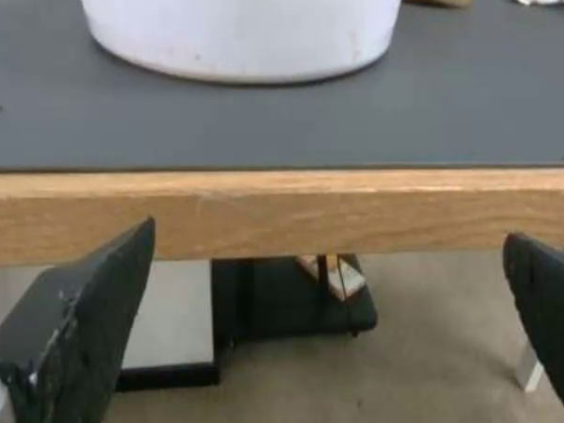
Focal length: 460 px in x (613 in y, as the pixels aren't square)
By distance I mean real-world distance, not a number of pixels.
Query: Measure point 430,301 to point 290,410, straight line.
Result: Somewhere around 0.555 m.
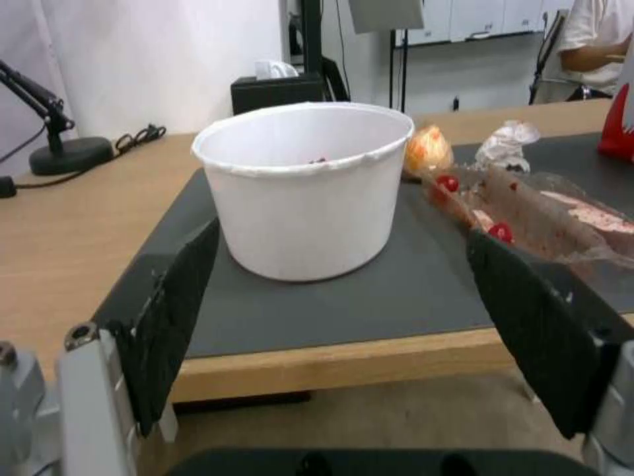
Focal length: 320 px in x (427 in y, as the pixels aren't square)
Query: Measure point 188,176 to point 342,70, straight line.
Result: Somewhere around 2.560 m.
